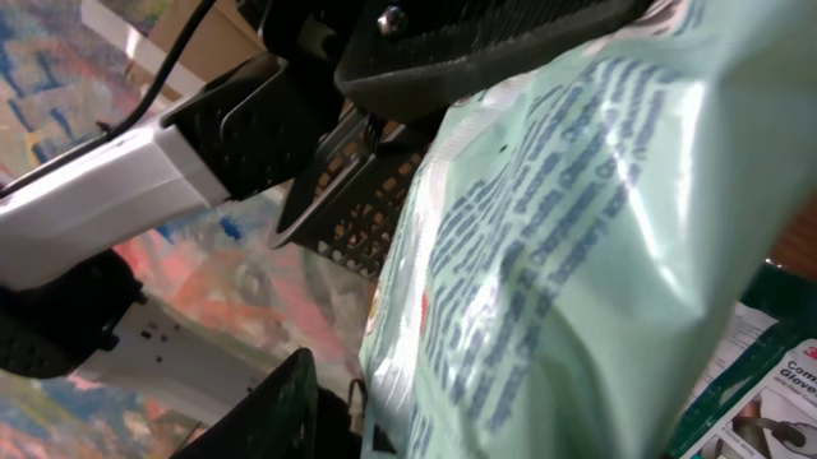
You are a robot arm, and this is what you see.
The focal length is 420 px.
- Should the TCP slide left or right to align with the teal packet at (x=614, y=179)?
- Pretty sure it's right.
